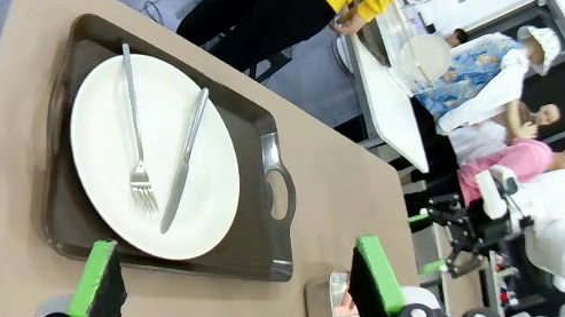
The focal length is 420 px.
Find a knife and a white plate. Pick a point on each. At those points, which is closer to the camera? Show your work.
Knife: pixel (181, 174), depth ≈ 50.7 cm
White plate: pixel (102, 136), depth ≈ 43.4 cm
Comparison: 43.4 < 50.7
Closer: white plate
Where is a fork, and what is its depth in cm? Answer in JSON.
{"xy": [141, 185], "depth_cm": 45.3}
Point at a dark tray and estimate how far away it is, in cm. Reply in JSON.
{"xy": [256, 251], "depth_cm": 58.5}
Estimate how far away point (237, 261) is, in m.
0.548
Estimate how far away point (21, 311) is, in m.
0.311
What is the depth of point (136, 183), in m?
0.451
